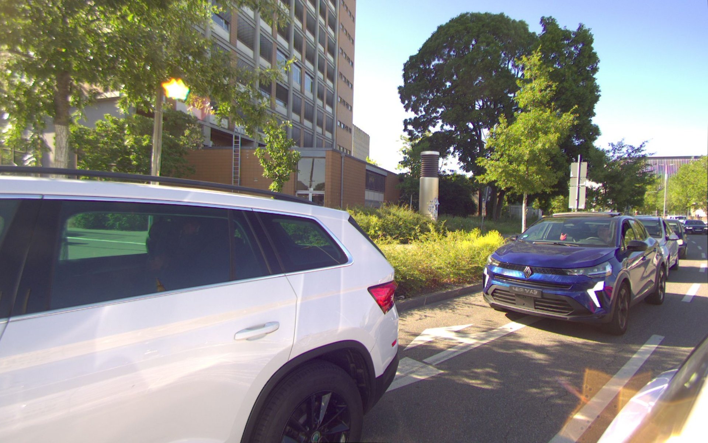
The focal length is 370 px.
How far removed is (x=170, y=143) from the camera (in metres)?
20.6

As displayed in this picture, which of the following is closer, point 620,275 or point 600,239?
point 620,275

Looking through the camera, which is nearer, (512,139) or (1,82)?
(1,82)

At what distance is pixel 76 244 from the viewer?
1399mm

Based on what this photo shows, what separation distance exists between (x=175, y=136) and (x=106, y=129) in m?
3.64

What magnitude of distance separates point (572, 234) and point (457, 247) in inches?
109

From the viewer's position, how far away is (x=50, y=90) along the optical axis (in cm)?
390

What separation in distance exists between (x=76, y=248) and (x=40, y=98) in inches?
164

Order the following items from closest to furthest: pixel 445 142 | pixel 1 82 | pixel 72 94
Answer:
pixel 1 82
pixel 72 94
pixel 445 142

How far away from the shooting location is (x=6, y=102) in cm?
389

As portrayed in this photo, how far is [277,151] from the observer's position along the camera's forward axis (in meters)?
17.4

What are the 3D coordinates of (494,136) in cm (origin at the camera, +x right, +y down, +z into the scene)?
(451, -240, 1135)

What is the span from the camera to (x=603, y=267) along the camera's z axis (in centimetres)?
468

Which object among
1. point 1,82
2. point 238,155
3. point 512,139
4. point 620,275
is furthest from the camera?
point 238,155

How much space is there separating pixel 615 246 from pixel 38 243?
5980 millimetres

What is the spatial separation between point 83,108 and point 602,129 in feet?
115

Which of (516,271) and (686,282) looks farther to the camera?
(686,282)

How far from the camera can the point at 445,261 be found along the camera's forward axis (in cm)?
781

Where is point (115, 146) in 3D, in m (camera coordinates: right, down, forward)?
(-12.84, -3.74, 20.13)

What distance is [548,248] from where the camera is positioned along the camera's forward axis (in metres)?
5.19

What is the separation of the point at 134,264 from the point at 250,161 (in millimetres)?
22474

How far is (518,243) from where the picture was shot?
225 inches

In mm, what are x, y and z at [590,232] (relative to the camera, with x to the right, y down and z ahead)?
(4747, 290, 7210)
